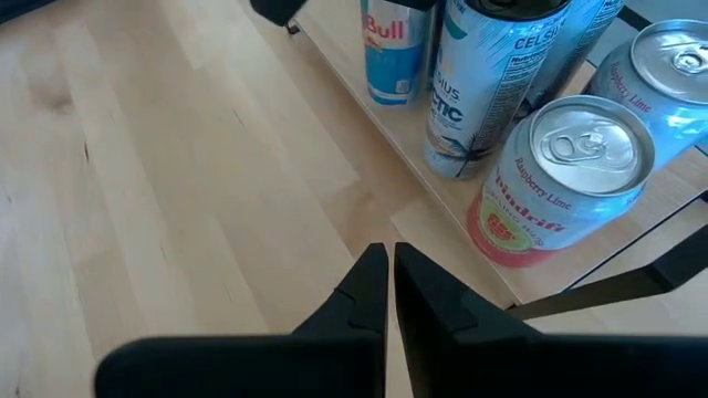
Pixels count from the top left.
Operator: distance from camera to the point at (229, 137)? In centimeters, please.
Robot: Its depth is about 38.6 centimeters.
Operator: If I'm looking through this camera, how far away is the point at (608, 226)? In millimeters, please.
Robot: I'd say 270 millimeters.
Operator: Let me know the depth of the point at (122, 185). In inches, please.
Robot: Estimated at 14.7 inches.
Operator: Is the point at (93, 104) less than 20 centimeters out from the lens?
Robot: Nope.
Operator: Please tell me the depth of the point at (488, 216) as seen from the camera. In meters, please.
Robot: It's roughly 0.222 meters from the lens.
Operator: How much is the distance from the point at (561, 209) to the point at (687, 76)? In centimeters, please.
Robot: About 9.4 centimeters, straight-line.
